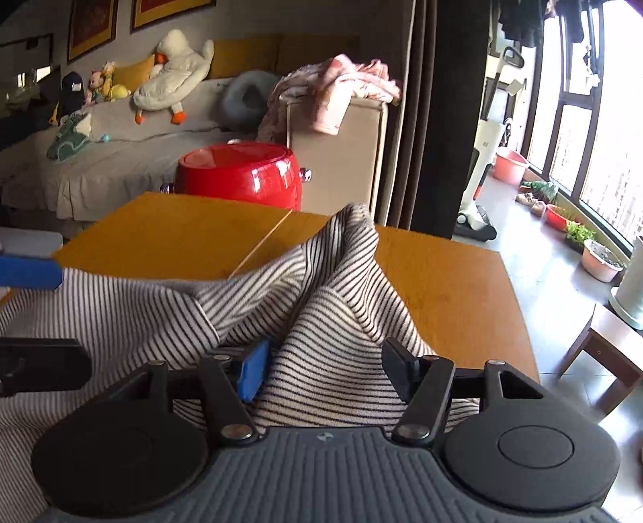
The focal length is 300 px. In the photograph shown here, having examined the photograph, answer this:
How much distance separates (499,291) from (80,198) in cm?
145.9

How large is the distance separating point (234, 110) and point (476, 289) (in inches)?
50.60

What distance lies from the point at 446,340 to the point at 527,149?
394.6 centimetres

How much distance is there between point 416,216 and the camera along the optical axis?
126.6 cm

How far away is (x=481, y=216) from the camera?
61.69 inches

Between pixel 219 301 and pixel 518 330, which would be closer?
pixel 219 301

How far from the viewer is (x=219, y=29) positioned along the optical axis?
1183 millimetres

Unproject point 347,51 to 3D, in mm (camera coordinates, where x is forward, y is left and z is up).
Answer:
(1169, -108, 1074)

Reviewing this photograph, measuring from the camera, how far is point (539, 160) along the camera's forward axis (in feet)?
8.757

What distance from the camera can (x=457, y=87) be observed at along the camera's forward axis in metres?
0.932

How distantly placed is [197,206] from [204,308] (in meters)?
0.286

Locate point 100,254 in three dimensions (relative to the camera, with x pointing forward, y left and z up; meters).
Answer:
(0.278, 0.262, 0.022)

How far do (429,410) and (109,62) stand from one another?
2584 millimetres

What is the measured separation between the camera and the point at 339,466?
4.7 centimetres

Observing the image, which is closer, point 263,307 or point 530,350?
point 263,307

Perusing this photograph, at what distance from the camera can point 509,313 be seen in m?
0.239

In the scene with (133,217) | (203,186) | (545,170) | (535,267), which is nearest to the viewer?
(133,217)

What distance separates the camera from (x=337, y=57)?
2.033 feet

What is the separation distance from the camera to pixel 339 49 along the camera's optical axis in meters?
1.167

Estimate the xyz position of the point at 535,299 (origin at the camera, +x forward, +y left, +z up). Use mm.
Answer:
(1126, -958, -121)

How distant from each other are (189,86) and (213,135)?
16.72 inches

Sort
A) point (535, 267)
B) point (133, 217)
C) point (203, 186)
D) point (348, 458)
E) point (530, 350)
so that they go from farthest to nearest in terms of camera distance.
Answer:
1. point (535, 267)
2. point (203, 186)
3. point (133, 217)
4. point (530, 350)
5. point (348, 458)

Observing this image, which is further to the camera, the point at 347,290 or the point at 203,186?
the point at 203,186
